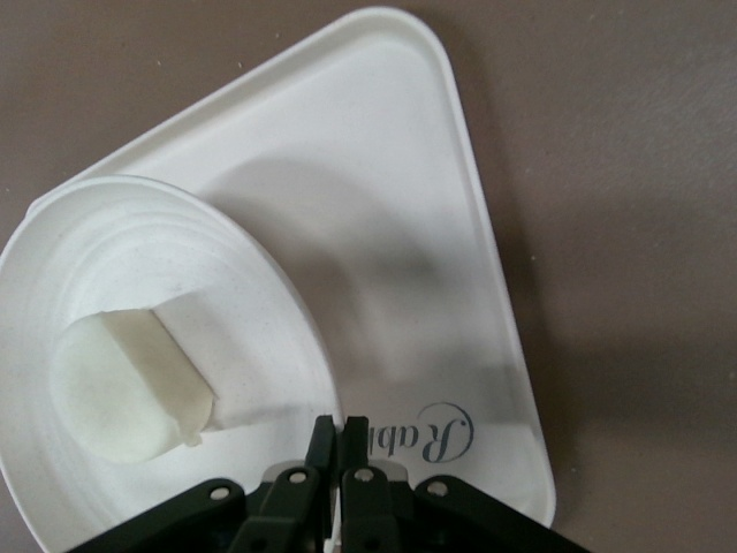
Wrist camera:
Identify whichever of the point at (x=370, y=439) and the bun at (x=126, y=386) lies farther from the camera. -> The point at (x=370, y=439) is farther.
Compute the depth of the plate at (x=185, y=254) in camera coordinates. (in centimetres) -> That's 19 centimetres.
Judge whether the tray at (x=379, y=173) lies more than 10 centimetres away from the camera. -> Yes
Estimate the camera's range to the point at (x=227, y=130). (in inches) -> Maybe 8 inches.
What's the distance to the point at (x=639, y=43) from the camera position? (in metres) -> 0.14 metres from the camera.
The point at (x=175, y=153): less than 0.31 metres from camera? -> Yes
